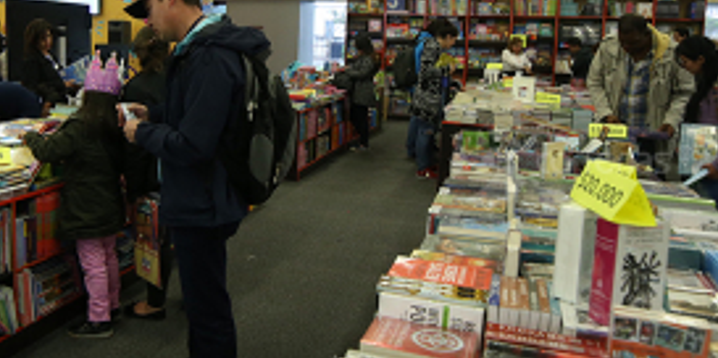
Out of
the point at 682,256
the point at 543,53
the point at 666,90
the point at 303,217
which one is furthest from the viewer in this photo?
the point at 543,53

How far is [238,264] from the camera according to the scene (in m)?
4.24

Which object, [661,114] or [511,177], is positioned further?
[661,114]

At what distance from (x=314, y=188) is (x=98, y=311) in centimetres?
349

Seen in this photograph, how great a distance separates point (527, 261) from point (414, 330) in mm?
598

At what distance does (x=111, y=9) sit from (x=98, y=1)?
0.28 meters

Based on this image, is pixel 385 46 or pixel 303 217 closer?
pixel 303 217

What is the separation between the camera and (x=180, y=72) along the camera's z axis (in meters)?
2.03

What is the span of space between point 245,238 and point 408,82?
3.54 metres

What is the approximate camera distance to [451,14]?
1052cm

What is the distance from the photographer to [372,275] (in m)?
4.27

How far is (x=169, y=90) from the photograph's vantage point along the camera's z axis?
2072 mm

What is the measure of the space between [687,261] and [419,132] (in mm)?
5190

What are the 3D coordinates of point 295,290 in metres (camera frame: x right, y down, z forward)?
(-0.42, 0.67, 3.90)

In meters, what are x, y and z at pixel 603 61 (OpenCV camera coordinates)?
(1.60, -0.83, 4.67)

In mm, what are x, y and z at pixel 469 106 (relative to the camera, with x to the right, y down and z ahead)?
(865, -640, 5570)

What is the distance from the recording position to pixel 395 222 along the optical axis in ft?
17.8

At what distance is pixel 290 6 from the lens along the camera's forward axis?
36.3ft

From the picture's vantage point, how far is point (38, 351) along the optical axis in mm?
2870

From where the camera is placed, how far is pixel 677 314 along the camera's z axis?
166 centimetres

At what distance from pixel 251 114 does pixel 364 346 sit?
3.02 ft

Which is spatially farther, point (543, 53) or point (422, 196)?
point (543, 53)

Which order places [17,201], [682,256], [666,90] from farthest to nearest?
[666,90] → [17,201] → [682,256]
